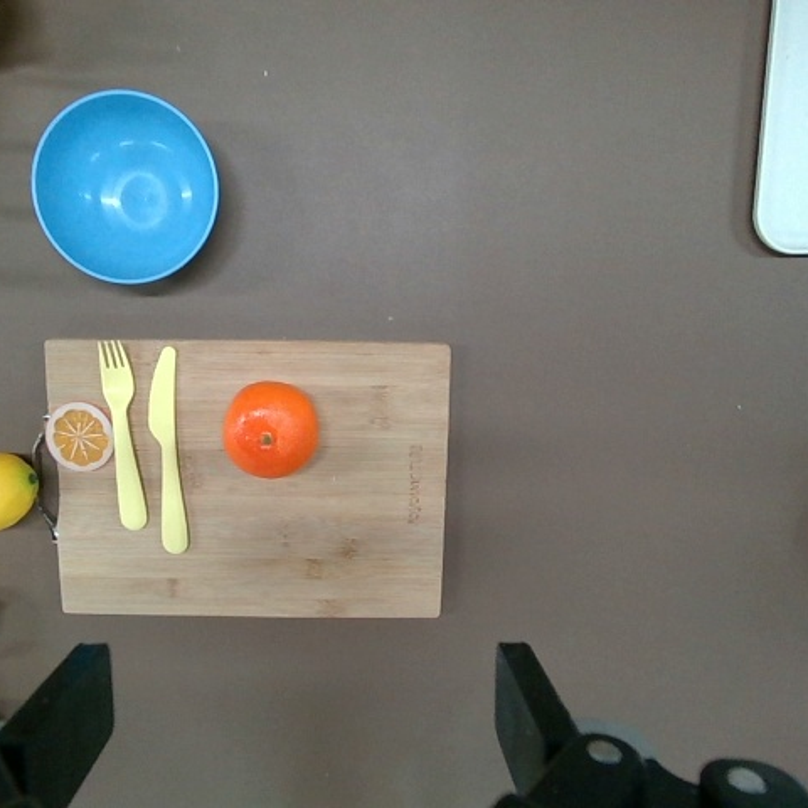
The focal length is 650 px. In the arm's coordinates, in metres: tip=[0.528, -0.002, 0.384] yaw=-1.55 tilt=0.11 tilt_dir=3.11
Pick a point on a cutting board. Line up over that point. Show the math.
Cutting board: at (332, 539)
Going straight down, the gripper lands at: (337, 396)
Offset right in the image: about -0.007 m
Offset up in the image: about -0.122 m
Image right, in the arm's axes = (cos(yaw), sin(yaw)) = (cos(-1.55), sin(-1.55)) = (0.021, -1.000)
Image up, in the arm's axes = (-sin(yaw), cos(yaw)) = (1.000, 0.021)
Move = offset right * image right + offset up * image up = -0.007 * (0.021, -1.000) + (-0.122) * (1.000, 0.021) = (-0.122, 0.004) m
New position = tip + move = (0.528, -0.002) + (-0.122, 0.004) = (0.406, 0.002) m
Distance to move = sqrt((-0.122)^2 + 0.004^2) = 0.122 m
Lined up already (within 0.02 m)? 0.122 >= 0.02, so no
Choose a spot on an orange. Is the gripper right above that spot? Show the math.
Orange: at (271, 425)
Going straight down, the gripper lands at: (337, 396)
Offset right in the image: about -0.047 m
Offset up in the image: about -0.010 m
Image right, in the arm's axes = (cos(yaw), sin(yaw)) = (cos(-1.55), sin(-1.55)) = (0.021, -1.000)
Image up, in the arm's axes = (-sin(yaw), cos(yaw)) = (1.000, 0.021)
Move = offset right * image right + offset up * image up = -0.047 * (0.021, -1.000) + (-0.010) * (1.000, 0.021) = (-0.011, 0.047) m
New position = tip + move = (0.528, -0.002) + (-0.011, 0.047) = (0.517, 0.045) m
Distance to move = sqrt((-0.011)^2 + 0.047^2) = 0.048 m
Lined up (within 0.02 m)? 0.048 >= 0.02, so no
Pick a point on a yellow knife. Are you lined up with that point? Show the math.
Yellow knife: at (164, 386)
Going straight down, the gripper lands at: (337, 396)
Offset right in the image: about -0.140 m
Offset up in the image: about 0.012 m
Image right, in the arm's axes = (cos(yaw), sin(yaw)) = (cos(-1.55), sin(-1.55)) = (0.021, -1.000)
Image up, in the arm's axes = (-sin(yaw), cos(yaw)) = (1.000, 0.021)
Move = offset right * image right + offset up * image up = -0.140 * (0.021, -1.000) + 0.012 * (1.000, 0.021) = (0.009, 0.140) m
New position = tip + move = (0.528, -0.002) + (0.009, 0.140) = (0.537, 0.138) m
Distance to move = sqrt(0.009^2 + 0.140^2) = 0.140 m
Lined up (within 0.02 m)? 0.140 >= 0.02, so no
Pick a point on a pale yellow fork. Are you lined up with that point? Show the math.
Pale yellow fork: at (118, 386)
Going straight down, the gripper lands at: (337, 396)
Offset right in the image: about -0.176 m
Offset up in the image: about 0.013 m
Image right, in the arm's axes = (cos(yaw), sin(yaw)) = (cos(-1.55), sin(-1.55)) = (0.021, -1.000)
Image up, in the arm's axes = (-sin(yaw), cos(yaw)) = (1.000, 0.021)
Move = offset right * image right + offset up * image up = -0.176 * (0.021, -1.000) + 0.013 * (1.000, 0.021) = (0.009, 0.176) m
New position = tip + move = (0.528, -0.002) + (0.009, 0.176) = (0.537, 0.174) m
Distance to move = sqrt(0.009^2 + 0.176^2) = 0.176 m
Lined up (within 0.02 m)? 0.176 >= 0.02, so no
